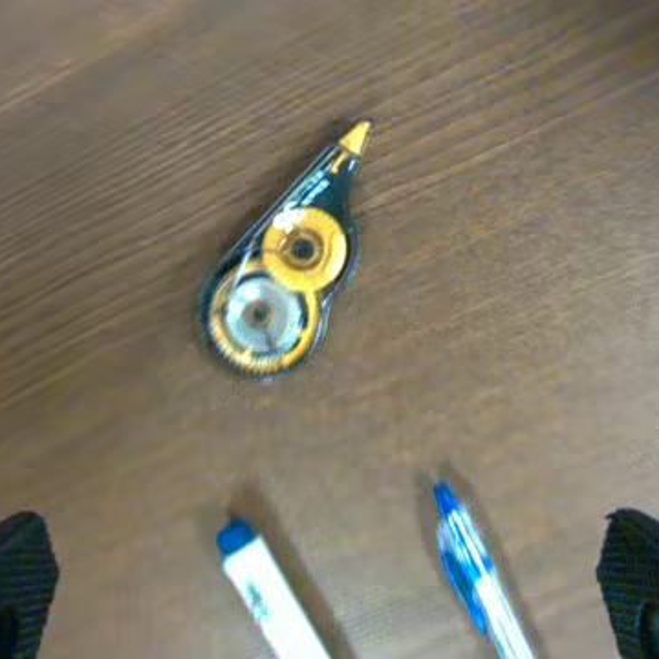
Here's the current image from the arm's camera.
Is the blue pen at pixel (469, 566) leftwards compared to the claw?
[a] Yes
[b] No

b

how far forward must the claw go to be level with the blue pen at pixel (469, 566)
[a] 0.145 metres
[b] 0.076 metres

b

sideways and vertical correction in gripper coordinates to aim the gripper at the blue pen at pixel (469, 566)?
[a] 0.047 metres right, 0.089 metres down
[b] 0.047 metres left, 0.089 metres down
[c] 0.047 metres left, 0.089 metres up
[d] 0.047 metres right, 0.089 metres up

a

